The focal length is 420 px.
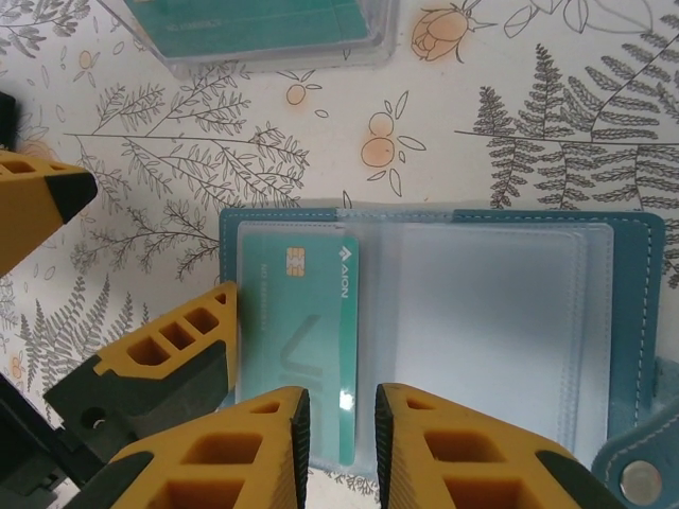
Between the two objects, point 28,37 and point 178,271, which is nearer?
point 178,271

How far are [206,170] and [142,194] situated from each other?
0.141 ft

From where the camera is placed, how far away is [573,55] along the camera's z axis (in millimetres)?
126

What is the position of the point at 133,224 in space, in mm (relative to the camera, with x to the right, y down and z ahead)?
(-105, -15, 211)

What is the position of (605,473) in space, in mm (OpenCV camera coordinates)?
(64, 53, 100)

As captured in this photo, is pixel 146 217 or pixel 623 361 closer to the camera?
pixel 623 361

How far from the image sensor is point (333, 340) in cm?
15.8

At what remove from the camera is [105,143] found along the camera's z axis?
0.710ft

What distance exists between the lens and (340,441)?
0.160 metres

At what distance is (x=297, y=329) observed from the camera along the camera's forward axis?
0.164m

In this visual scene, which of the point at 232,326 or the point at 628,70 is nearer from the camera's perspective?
the point at 628,70

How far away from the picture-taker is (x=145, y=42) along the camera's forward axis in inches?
7.86

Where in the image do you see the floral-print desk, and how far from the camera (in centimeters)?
(509, 127), 13.4 centimeters

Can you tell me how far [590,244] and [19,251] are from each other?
0.758 feet

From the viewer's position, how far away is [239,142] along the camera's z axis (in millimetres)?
180

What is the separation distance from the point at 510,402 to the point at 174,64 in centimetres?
19.7

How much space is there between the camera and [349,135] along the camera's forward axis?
0.158 metres
